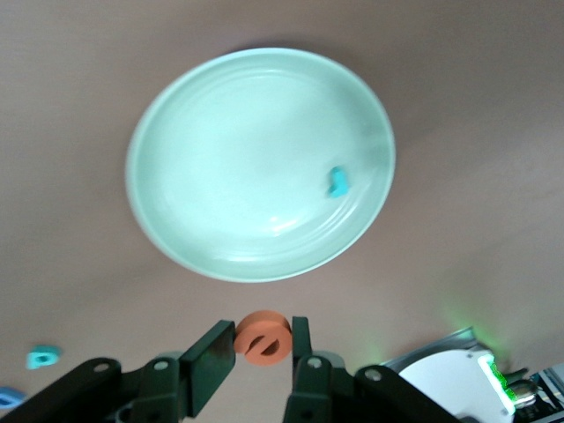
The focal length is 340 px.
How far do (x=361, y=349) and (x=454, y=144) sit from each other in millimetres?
308

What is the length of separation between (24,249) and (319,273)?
0.270m

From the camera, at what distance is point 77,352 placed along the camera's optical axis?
1.226 feet

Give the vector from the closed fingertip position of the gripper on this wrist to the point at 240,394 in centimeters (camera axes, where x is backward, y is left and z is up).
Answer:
(-32.4, 5.3, -20.1)

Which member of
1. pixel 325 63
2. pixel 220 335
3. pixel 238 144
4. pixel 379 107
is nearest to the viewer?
pixel 220 335

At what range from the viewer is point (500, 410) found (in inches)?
17.80

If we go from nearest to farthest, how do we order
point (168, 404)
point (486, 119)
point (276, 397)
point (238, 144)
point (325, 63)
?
point (168, 404) < point (325, 63) < point (238, 144) < point (486, 119) < point (276, 397)

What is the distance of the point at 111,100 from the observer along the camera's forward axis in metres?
0.227

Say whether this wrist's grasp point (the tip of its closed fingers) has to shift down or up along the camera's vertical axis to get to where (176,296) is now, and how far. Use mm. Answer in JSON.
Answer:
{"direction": "down", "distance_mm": 26}

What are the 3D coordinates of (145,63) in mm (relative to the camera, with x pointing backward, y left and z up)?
(-217, 89, 96)

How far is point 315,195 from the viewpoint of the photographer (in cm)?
29.8

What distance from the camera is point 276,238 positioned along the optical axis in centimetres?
31.6

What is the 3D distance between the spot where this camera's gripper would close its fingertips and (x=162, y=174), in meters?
0.151

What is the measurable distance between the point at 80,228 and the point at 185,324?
15.8 centimetres

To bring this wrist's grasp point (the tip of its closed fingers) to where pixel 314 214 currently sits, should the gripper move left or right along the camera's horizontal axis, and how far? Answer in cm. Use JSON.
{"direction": "right", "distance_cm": 3.8}

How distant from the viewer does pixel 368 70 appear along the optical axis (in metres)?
0.244

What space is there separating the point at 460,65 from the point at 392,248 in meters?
0.184

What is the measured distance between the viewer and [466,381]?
0.469 meters

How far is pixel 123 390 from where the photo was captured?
103 mm

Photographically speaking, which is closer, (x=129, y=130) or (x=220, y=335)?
(x=220, y=335)

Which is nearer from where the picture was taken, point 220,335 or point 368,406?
point 368,406

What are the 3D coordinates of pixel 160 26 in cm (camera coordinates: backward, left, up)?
(-20.7, 7.5, 11.4)

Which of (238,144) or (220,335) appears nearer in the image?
(220,335)

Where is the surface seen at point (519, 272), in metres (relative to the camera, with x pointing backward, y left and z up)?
(-0.428, -0.298, -0.076)

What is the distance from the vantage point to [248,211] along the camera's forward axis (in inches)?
11.64

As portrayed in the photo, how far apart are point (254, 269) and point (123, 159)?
5.71 inches

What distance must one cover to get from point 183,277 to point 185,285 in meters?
0.012
